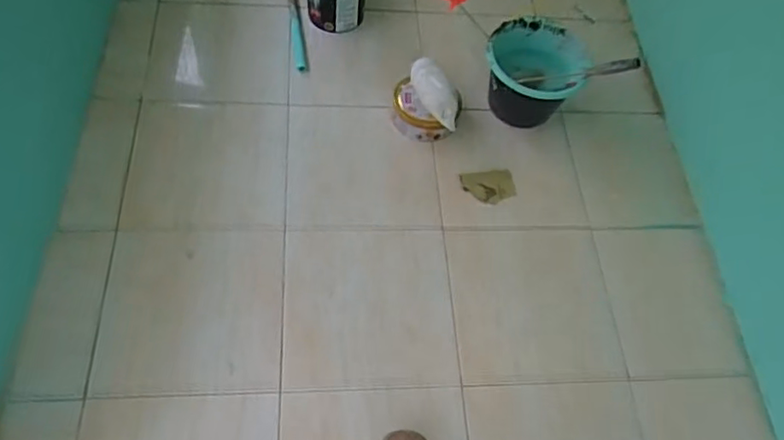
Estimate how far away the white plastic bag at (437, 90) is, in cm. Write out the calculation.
Edges: (412, 63), (456, 128)
Actual size ≈ 20.5 cm
Apparent size = √((456 - 412)² + (128 - 63)²) = 78 px
Focal length ≈ 600 px
Distance from the camera = focal length × actual size / apparent size = 600 × 20.5 / 78 = 157.7 cm
